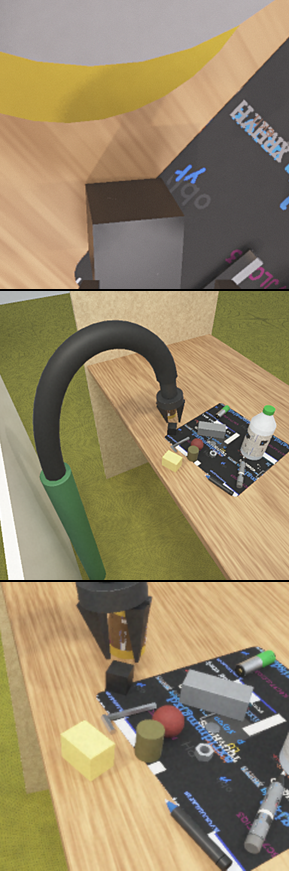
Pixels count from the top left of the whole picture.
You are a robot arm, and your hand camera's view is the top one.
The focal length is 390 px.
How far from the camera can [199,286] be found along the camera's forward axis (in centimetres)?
18.0

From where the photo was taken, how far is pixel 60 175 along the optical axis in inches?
5.81

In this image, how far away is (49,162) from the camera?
0.14 metres

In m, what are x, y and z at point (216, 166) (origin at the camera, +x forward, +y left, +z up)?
(0.160, -0.029, -0.009)

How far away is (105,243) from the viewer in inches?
4.95

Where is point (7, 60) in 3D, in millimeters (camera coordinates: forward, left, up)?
(39, 14, 8)

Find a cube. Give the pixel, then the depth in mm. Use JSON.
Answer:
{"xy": [134, 237], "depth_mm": 127}

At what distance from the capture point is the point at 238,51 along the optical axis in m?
0.15

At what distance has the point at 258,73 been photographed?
0.15m

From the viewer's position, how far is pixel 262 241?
0.18 metres

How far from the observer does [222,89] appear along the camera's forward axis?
15.0cm
